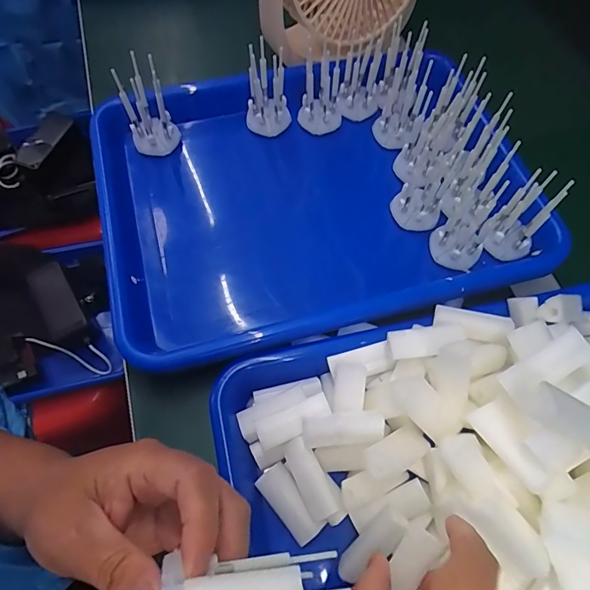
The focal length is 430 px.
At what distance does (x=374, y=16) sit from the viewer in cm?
41.7

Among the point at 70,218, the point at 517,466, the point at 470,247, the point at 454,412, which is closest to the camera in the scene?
the point at 517,466

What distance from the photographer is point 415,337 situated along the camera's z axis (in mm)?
258

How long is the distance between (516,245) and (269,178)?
221 millimetres

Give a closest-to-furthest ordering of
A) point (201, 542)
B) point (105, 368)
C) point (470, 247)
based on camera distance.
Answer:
point (201, 542), point (470, 247), point (105, 368)

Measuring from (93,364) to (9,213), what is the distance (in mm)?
331

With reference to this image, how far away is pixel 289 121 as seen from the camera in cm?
38.9

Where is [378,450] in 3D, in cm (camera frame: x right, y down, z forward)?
(4.5, 8.4, 23.1)

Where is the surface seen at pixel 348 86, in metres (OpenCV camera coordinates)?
(0.048, -0.187, 0.385)

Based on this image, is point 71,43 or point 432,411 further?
point 71,43

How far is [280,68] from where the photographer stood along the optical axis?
341mm

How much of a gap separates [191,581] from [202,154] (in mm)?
330

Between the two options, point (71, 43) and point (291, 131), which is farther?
point (71, 43)

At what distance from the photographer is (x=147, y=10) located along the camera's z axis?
0.506 m

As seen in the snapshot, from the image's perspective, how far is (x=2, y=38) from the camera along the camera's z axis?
78.2cm

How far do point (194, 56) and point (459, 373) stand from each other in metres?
0.577

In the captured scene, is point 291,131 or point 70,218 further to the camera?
point 70,218

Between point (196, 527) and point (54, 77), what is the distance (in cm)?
95.0

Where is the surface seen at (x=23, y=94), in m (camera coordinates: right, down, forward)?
(-0.546, -0.404, 0.861)

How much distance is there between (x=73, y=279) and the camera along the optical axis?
71.8cm

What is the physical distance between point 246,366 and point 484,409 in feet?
0.469

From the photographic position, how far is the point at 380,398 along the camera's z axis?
258mm

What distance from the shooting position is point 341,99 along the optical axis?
0.383 m
